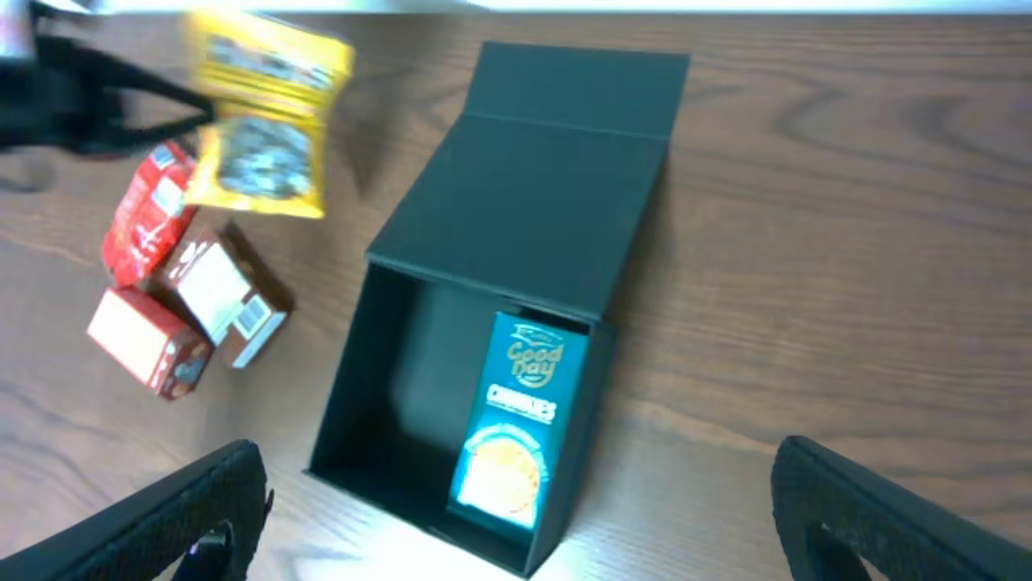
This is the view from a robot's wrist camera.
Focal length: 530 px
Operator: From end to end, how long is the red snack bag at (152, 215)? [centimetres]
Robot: 17
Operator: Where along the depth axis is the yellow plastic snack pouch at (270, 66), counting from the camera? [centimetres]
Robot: 41
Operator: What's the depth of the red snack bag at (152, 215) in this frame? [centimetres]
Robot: 60
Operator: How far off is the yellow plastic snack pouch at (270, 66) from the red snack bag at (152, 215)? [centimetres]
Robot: 31
